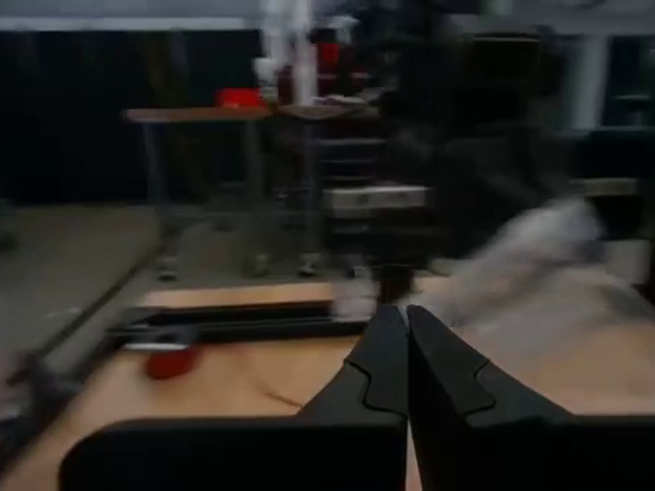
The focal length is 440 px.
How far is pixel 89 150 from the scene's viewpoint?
4358mm

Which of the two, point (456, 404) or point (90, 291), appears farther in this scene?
point (90, 291)

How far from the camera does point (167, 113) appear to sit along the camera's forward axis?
8.286 ft

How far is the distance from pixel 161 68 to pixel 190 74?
255 mm

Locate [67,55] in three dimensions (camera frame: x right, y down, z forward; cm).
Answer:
(-233.6, -172.2, 420.8)

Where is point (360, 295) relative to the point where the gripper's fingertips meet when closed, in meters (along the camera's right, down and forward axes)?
(0.029, 0.051, 0.524)

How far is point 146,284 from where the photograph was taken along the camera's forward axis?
2.706 meters

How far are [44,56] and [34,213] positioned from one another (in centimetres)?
143.5

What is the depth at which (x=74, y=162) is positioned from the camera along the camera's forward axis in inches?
172.22

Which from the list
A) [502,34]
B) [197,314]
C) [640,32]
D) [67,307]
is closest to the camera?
[502,34]

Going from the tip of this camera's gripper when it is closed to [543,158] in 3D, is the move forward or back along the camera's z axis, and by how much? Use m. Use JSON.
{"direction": "forward", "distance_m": 0.090}

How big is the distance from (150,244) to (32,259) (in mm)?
766

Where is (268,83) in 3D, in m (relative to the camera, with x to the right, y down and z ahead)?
(-0.336, -0.934, 2.597)

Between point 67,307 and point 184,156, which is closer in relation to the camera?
point 67,307

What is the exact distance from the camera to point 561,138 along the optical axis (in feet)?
0.678

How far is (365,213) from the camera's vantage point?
0.748 feet

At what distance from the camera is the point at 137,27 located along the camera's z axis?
13.619 feet

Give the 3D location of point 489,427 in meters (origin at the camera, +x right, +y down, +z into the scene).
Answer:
(0.020, 0.023, 0.053)

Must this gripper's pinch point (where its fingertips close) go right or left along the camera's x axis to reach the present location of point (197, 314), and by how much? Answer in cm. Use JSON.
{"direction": "left", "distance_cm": 19.3}

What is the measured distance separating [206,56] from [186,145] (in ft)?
3.989

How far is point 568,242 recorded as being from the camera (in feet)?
0.554

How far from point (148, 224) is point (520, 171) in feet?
13.409

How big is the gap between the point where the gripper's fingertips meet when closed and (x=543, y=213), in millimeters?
100

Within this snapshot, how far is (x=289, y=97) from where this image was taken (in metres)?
2.625

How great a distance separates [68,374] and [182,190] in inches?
127.68

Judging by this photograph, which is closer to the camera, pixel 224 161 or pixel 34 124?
pixel 224 161

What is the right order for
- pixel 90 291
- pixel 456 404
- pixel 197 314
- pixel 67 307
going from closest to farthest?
pixel 456 404
pixel 197 314
pixel 67 307
pixel 90 291
